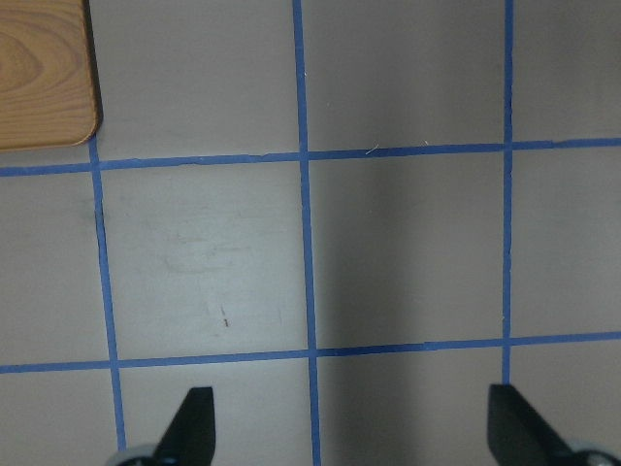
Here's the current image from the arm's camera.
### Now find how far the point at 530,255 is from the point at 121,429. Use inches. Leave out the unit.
21.5

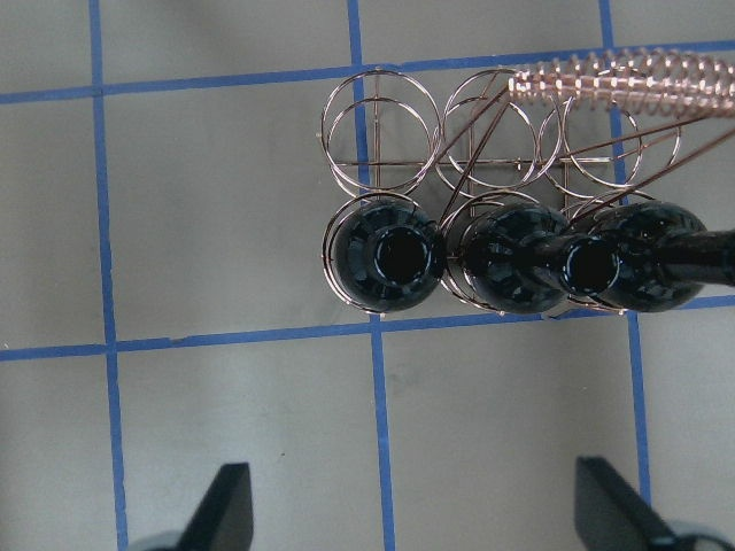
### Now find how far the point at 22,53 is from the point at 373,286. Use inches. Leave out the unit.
16.8

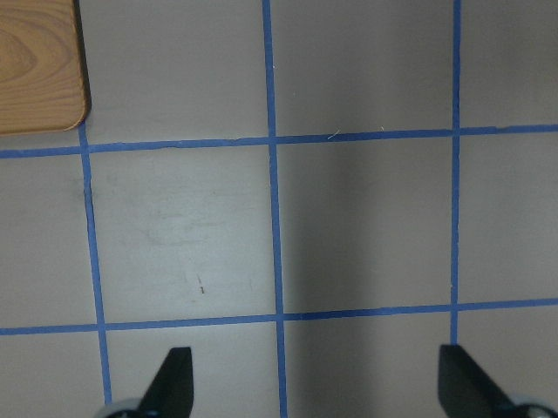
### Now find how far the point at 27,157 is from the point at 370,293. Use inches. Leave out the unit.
19.1

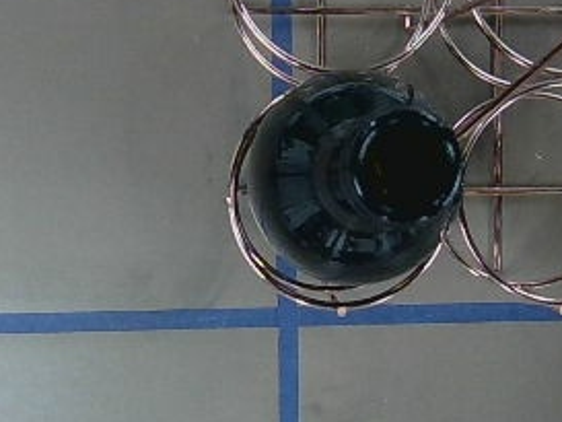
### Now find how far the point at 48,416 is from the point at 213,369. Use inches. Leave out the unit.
3.4

